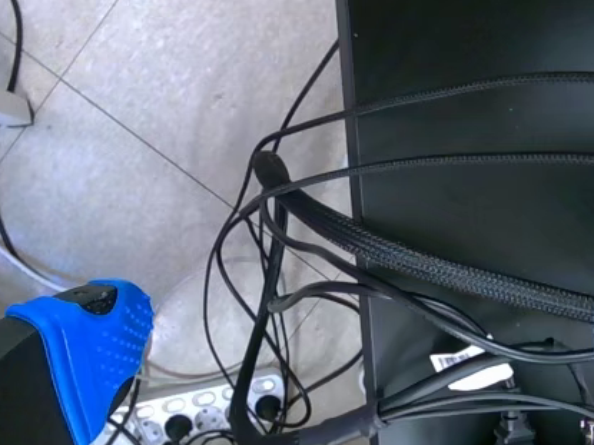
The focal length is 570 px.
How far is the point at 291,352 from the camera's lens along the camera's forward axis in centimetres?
89.4

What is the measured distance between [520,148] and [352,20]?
11.6 centimetres

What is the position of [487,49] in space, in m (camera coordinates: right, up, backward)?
(0.104, 0.094, -0.311)

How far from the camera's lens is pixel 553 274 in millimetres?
325

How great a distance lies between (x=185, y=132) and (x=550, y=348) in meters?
0.671

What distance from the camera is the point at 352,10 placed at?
1.002 ft

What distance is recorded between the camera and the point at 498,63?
1.024 feet

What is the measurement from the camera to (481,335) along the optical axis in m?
0.277

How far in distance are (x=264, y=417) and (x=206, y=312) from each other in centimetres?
18.5

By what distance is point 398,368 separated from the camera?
319 millimetres

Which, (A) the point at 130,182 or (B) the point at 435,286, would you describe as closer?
(B) the point at 435,286

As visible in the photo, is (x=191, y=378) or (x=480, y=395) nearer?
(x=480, y=395)

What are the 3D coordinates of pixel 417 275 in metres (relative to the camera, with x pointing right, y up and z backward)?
(0.062, -0.027, -0.286)

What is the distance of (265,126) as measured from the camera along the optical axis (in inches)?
33.77

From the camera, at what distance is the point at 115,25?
83.8cm

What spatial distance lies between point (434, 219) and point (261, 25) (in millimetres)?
616

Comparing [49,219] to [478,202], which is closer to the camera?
[478,202]
